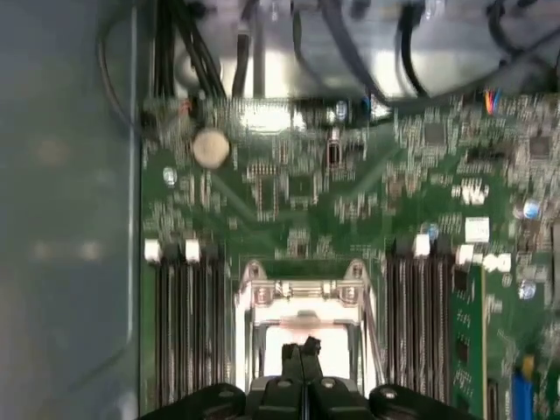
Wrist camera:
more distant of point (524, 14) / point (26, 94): point (524, 14)
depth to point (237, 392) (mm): 108
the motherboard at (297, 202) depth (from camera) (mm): 191
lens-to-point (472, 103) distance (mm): 192
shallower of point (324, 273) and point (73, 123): point (73, 123)
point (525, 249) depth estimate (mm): 189
